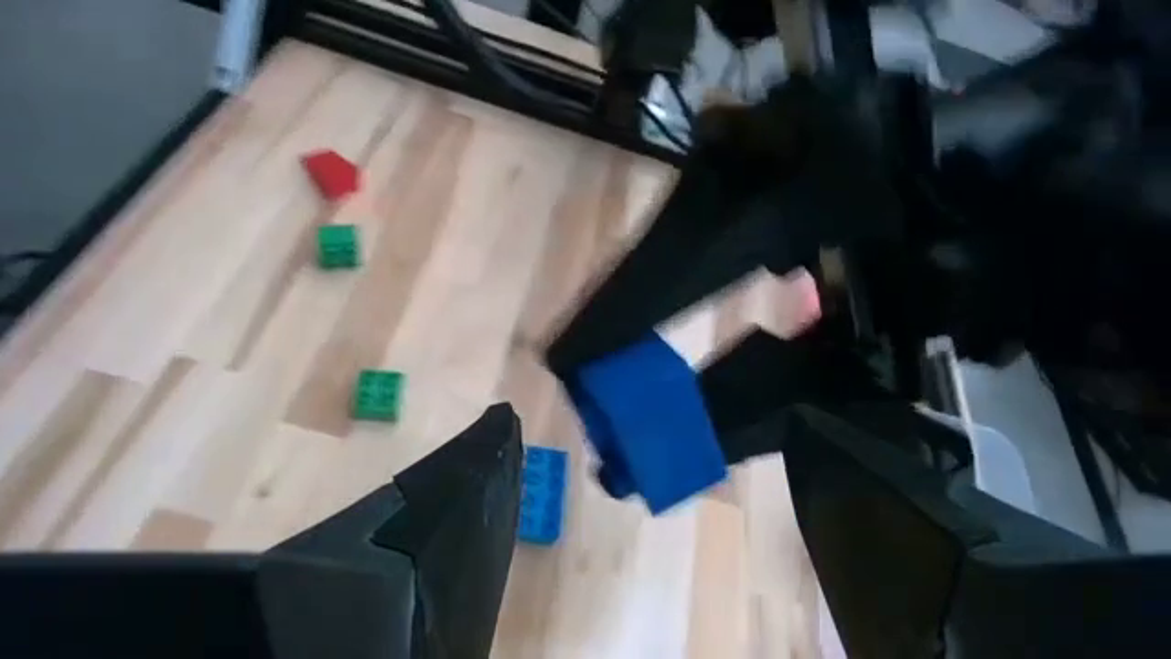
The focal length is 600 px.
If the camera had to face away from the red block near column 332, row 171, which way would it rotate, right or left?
Right.

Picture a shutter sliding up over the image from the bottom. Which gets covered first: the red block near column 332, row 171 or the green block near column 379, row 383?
The green block.

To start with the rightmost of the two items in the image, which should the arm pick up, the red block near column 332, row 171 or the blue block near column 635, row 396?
The blue block.

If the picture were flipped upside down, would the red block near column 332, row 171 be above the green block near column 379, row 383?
No.

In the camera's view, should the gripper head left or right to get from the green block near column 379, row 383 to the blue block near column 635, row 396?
Right.

